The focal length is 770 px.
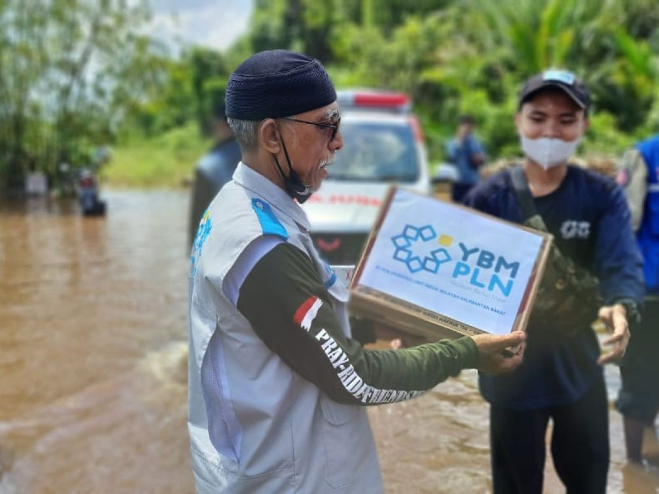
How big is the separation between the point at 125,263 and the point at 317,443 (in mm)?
9094

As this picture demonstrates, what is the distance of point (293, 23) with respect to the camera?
3490cm

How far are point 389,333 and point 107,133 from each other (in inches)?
875

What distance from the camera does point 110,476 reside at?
399cm

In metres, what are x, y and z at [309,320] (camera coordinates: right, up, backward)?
(-0.04, -0.15, -1.56)

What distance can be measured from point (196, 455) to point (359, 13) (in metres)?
30.8

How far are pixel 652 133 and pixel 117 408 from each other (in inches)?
504

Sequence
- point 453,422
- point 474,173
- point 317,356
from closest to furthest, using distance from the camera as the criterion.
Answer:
point 317,356 → point 453,422 → point 474,173

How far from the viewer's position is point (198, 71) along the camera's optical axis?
38289 millimetres

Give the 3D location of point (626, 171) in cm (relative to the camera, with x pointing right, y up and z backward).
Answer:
(140, 36, -362)

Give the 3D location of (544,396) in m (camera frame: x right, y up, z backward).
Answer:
(0.73, -0.51, -2.60)

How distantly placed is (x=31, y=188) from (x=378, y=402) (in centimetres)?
2224

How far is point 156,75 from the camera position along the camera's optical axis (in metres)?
23.0

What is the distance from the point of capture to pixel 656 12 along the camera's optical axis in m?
17.9

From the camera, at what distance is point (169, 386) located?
17.4ft

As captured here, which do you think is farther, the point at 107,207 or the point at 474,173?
the point at 107,207

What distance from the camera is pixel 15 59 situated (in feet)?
69.2

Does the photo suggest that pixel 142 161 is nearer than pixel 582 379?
No

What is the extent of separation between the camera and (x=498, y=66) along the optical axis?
18.7 metres

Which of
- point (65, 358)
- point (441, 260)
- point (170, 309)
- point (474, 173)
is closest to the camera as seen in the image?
point (441, 260)

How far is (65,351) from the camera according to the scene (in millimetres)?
6215

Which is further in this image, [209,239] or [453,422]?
[453,422]

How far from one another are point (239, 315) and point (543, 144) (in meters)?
1.48
